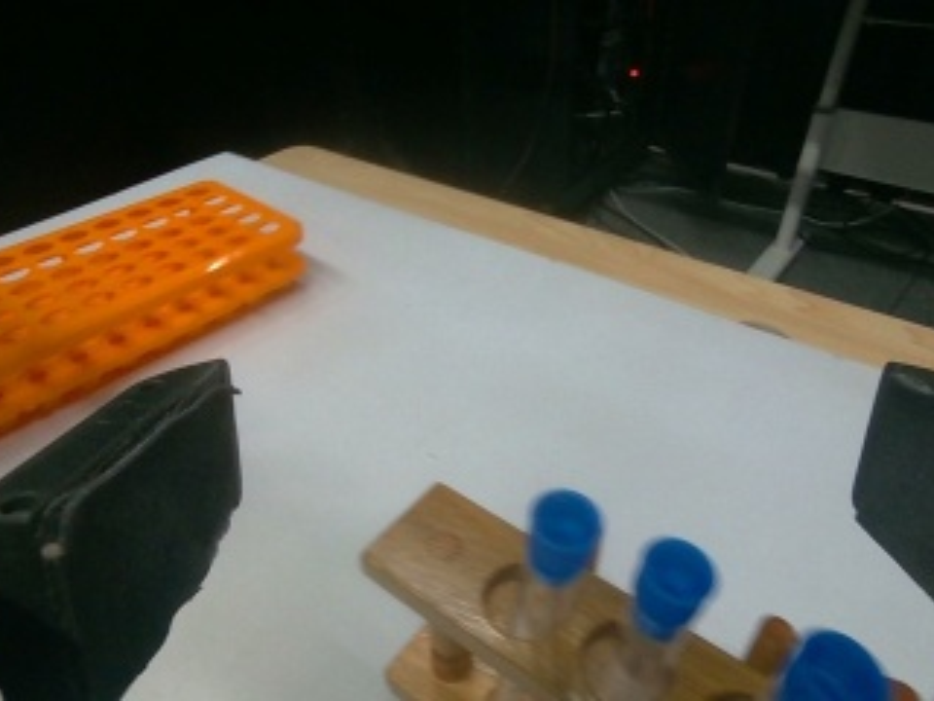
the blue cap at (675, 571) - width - 0.5in
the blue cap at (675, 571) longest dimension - 0.8in
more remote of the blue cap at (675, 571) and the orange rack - the orange rack
